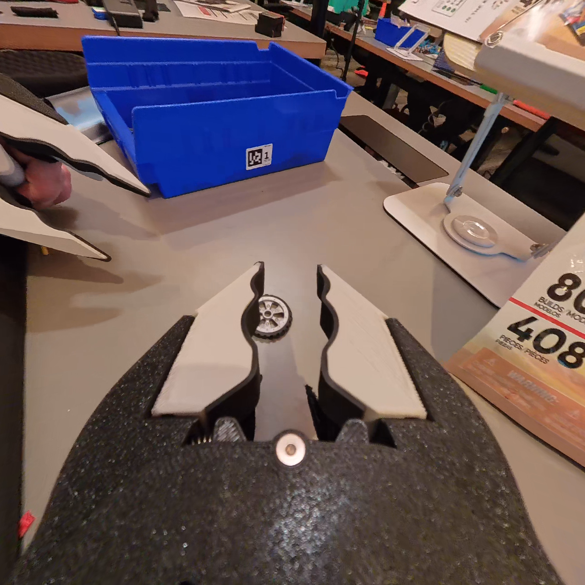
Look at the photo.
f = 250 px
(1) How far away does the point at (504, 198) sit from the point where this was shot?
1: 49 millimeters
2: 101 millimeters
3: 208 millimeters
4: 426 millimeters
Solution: 4
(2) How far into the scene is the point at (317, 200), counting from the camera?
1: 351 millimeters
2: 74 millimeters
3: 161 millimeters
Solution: 1
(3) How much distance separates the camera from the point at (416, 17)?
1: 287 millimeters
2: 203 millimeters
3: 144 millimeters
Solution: 1
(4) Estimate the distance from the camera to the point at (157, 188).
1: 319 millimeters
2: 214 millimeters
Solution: 1
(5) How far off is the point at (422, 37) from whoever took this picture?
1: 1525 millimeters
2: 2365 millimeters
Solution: 1
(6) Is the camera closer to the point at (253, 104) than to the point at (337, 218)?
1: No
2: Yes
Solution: 2
